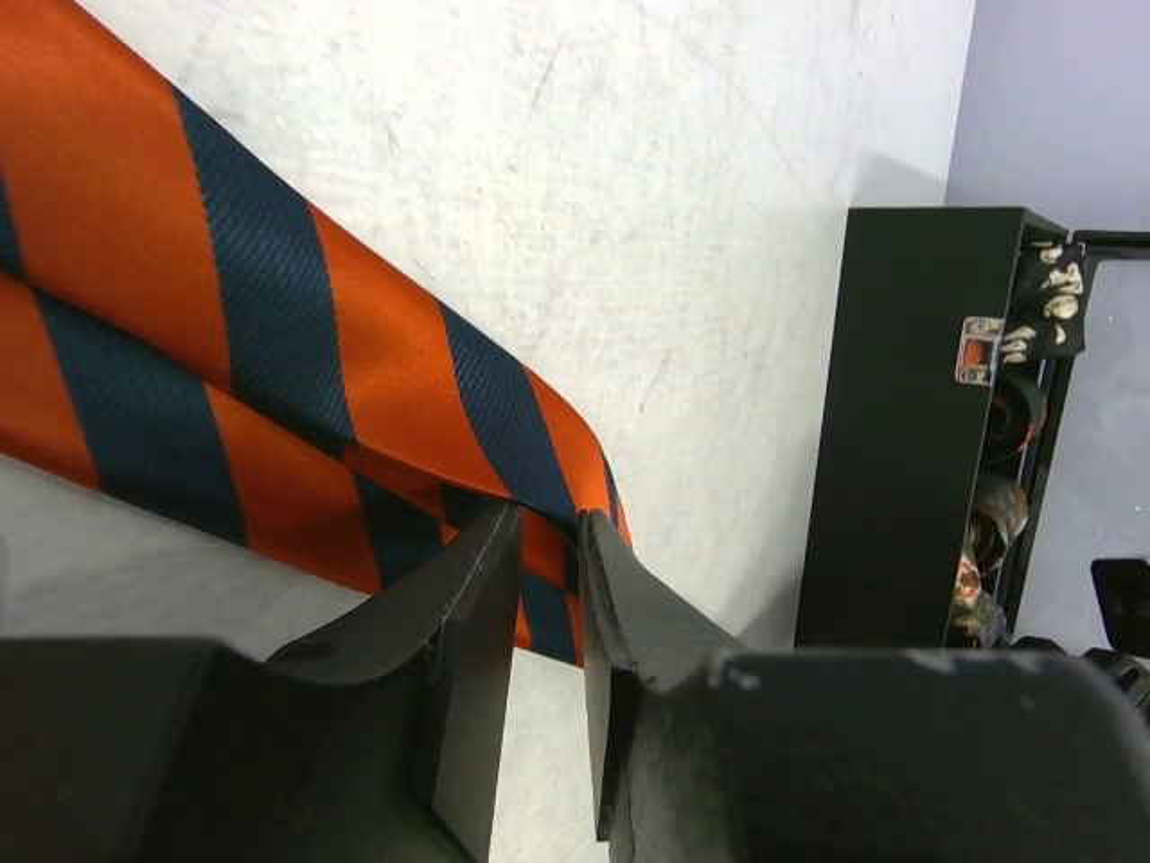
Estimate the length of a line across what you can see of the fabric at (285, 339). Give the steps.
Physical span ≈ 5.7 cm
Endpoints: (149, 510), (362, 245)
Span in pixels = √((362 − 149)² + (510 − 245)²) = 340 px
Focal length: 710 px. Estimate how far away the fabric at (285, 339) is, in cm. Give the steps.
Distance = focal length × physical span / span in pixels = 710 × 5.7 / 340 = 11.9 cm
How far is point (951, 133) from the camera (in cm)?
48.2
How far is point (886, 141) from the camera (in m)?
0.38
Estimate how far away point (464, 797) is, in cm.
8.5
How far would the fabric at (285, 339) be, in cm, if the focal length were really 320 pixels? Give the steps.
Distance = focal length × physical span / span in pixels = 320 × 5.7 / 340 = 5.4 cm
